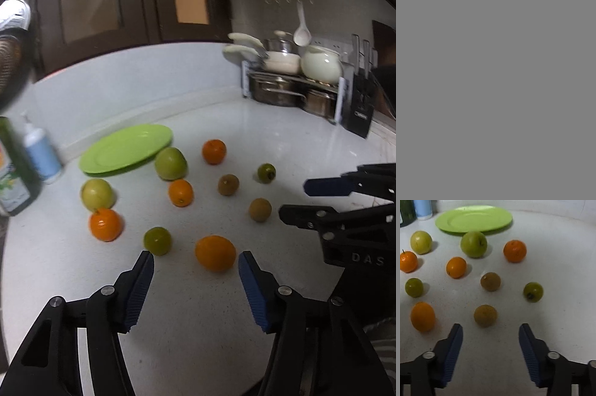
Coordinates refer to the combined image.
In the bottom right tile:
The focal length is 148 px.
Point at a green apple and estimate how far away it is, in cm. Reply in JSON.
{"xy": [473, 244], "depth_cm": 24.6}
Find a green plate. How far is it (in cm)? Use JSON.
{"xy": [473, 219], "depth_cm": 40.6}
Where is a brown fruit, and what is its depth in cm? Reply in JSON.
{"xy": [485, 315], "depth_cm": 16.6}
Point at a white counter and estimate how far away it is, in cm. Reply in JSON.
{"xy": [572, 271], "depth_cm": 25.5}
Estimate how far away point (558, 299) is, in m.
0.208
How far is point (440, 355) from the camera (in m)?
0.075
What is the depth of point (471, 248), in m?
0.249
